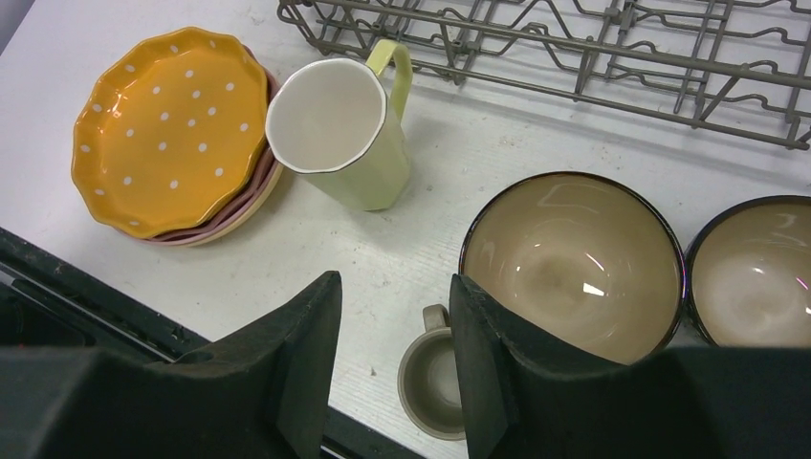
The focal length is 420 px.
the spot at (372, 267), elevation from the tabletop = 0.0 inches
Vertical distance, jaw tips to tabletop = 7.2 inches
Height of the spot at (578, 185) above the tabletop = 2.4 inches
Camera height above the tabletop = 12.9 inches
